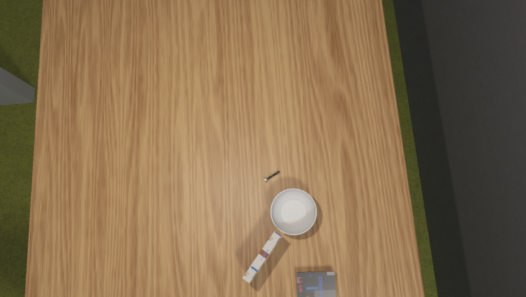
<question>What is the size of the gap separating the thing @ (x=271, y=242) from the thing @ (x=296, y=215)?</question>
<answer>7 mm</answer>
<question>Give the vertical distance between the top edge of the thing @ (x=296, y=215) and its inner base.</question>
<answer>36 mm</answer>
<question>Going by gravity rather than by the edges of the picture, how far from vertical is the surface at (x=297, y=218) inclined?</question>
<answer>90°</answer>
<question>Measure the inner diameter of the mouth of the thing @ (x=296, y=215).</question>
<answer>87 mm</answer>
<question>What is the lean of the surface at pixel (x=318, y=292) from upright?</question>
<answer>82°</answer>
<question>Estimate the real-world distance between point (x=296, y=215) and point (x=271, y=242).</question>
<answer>95 mm</answer>
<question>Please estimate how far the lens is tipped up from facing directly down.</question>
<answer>14°</answer>
